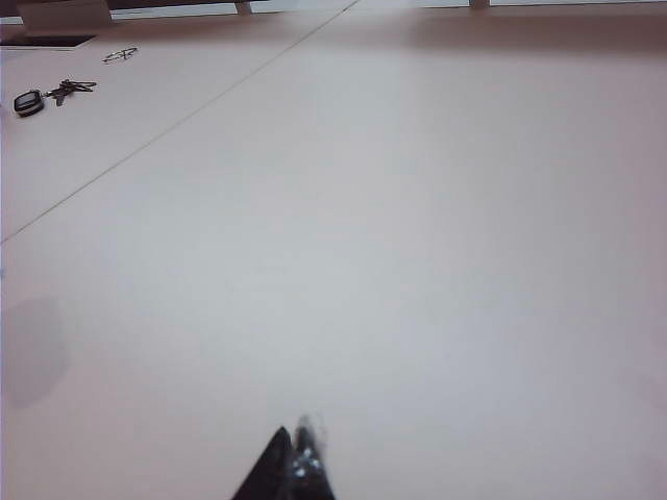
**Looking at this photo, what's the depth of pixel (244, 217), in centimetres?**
About 34.9 cm

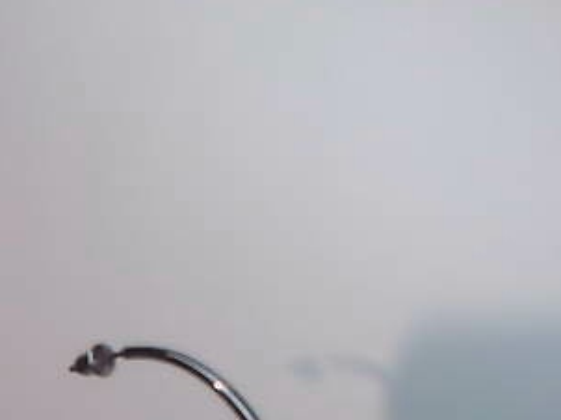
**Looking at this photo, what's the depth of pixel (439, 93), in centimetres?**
About 22.7 cm

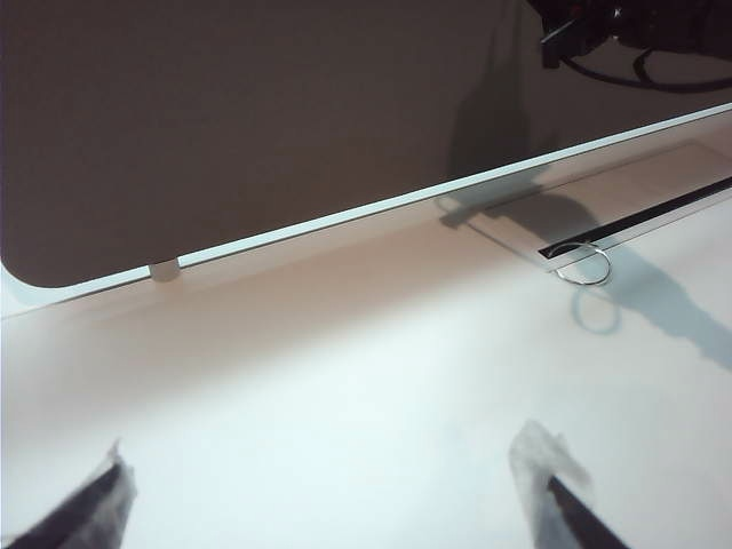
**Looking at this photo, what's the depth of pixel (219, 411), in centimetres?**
About 35.2 cm

